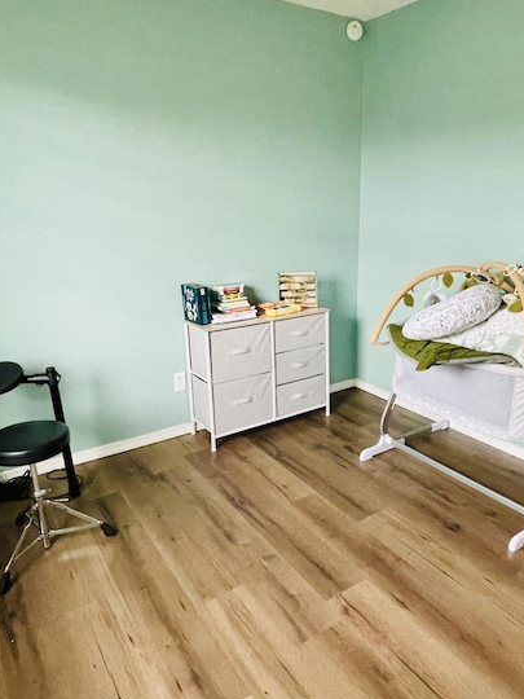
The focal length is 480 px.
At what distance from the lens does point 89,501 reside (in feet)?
7.99

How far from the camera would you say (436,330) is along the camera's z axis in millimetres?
2122

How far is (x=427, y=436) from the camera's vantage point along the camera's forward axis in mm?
2930

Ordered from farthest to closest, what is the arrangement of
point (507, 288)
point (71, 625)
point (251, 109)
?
point (251, 109), point (507, 288), point (71, 625)

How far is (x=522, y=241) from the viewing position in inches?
95.4

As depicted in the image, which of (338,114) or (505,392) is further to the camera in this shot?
(338,114)

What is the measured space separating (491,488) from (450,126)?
6.70 feet

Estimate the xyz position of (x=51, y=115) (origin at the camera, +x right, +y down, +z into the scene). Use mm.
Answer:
(-988, -1114, 2345)

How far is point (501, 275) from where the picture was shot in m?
2.29

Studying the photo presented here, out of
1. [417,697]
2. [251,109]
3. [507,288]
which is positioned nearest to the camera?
[417,697]

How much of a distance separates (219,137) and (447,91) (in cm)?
136

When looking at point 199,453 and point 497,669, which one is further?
point 199,453

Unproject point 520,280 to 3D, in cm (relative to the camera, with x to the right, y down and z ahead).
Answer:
(115, -31, 201)

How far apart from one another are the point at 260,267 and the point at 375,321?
0.98 meters

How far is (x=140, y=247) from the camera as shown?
2678mm

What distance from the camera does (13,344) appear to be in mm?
2480

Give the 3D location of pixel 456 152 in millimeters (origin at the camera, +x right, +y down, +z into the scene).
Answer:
(1145, -1162, 2679)

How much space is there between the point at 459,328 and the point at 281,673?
1.50m

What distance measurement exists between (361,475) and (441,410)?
22.6 inches

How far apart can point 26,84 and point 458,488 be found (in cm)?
283

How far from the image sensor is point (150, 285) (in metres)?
2.76

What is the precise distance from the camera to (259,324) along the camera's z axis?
283 cm

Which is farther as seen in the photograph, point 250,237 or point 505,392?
point 250,237
